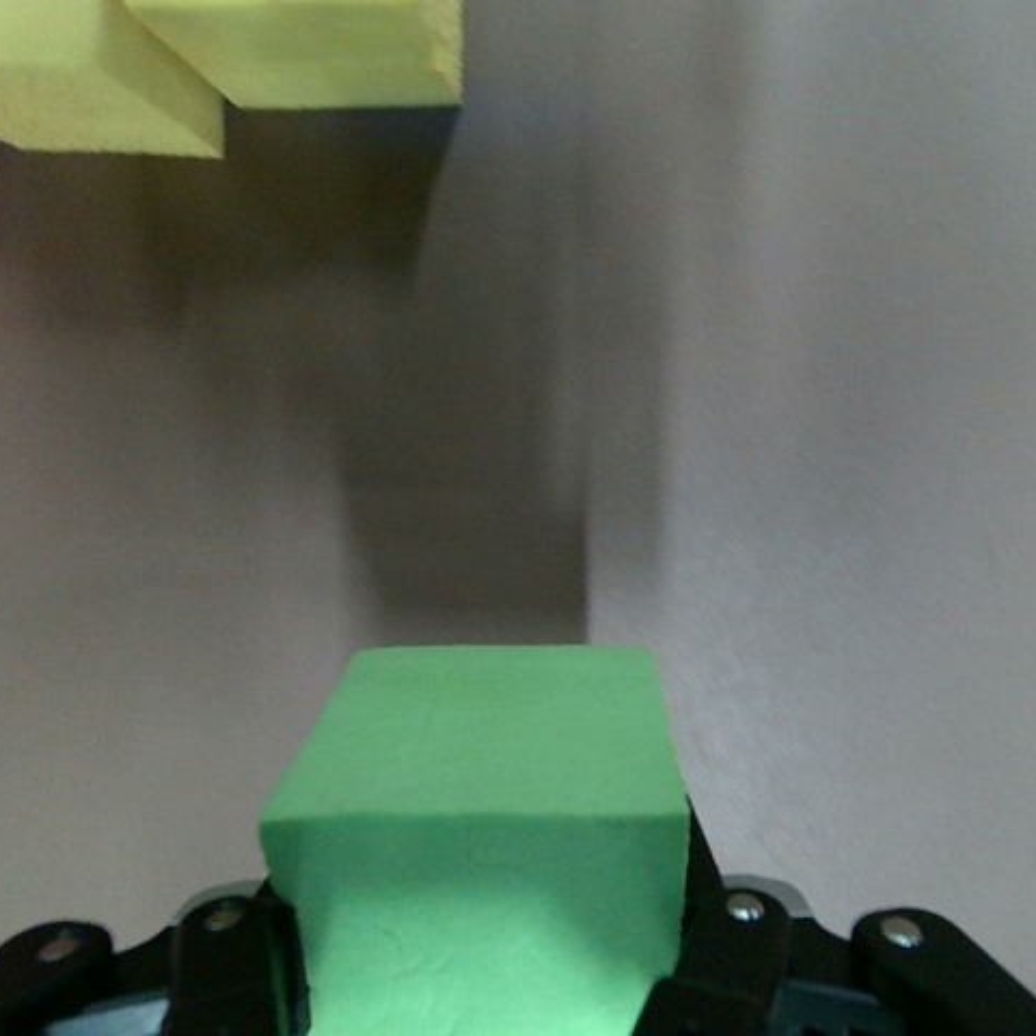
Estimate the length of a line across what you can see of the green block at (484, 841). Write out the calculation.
Actual span ≈ 5.8 cm
Edges: (262, 841), (687, 841)
Span in pixels = 687 − 262 = 425 px
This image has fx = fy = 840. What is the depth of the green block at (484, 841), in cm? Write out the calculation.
Distance from the camera = focal length × actual span ÷ span in pixels = 840 × 5.8 ÷ 425 = 11.5 cm
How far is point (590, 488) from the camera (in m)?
0.243
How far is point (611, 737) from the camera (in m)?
0.132
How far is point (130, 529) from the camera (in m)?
0.248
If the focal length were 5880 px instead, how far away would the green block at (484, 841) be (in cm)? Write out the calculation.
Distance from the camera = focal length × actual span ÷ span in pixels = 5880 × 5.8 ÷ 425 = 80.2 cm
